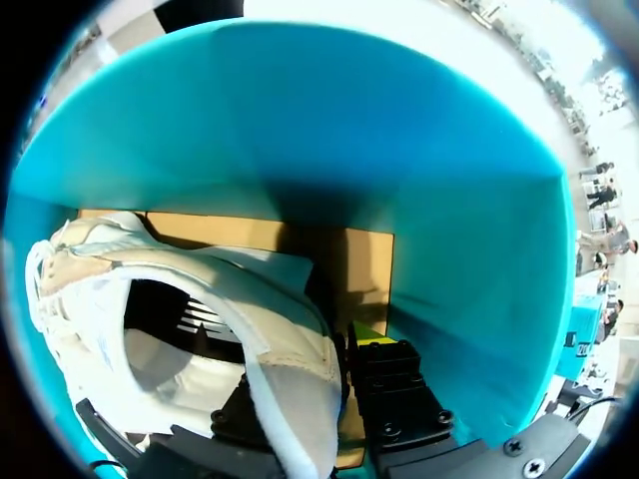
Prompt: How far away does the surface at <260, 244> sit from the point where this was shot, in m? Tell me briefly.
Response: The surface at <260, 244> appears at a camera distance of 0.142 meters.

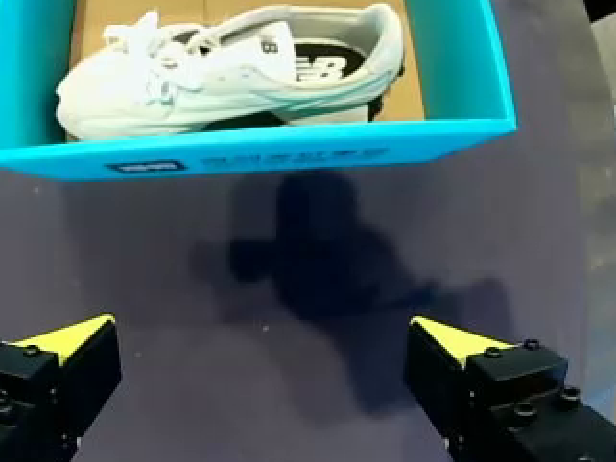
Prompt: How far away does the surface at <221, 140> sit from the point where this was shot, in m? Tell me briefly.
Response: The surface at <221, 140> appears at a camera distance of 0.220 meters.

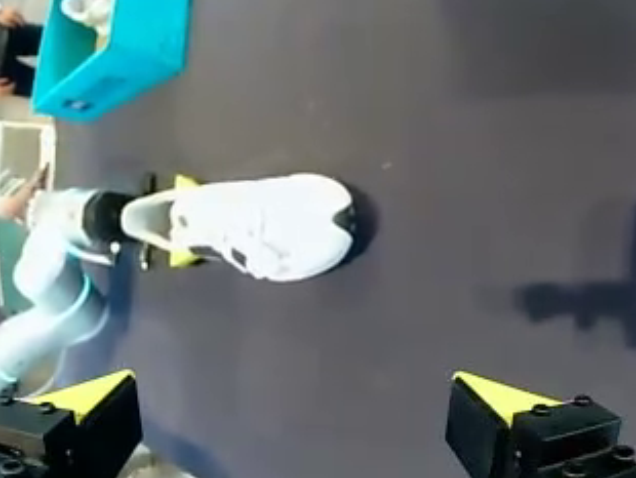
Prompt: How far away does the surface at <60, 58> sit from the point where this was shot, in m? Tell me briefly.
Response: The surface at <60, 58> appears at a camera distance of 0.754 meters.

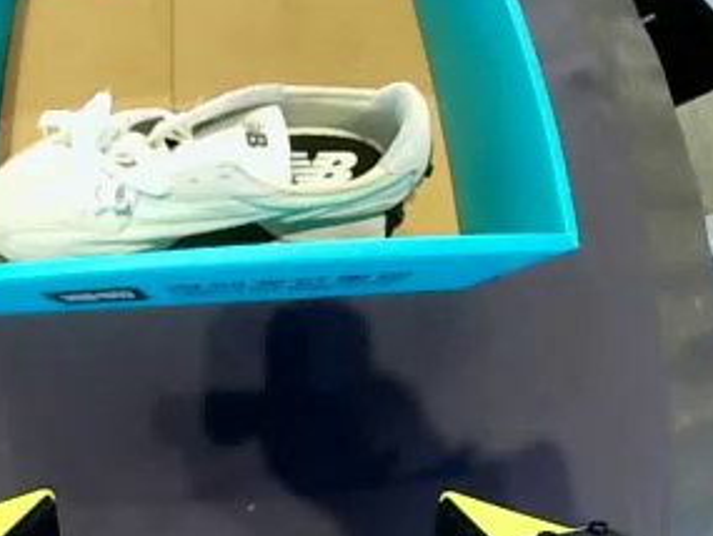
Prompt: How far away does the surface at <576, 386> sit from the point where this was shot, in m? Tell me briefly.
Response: The surface at <576, 386> appears at a camera distance of 0.411 meters.

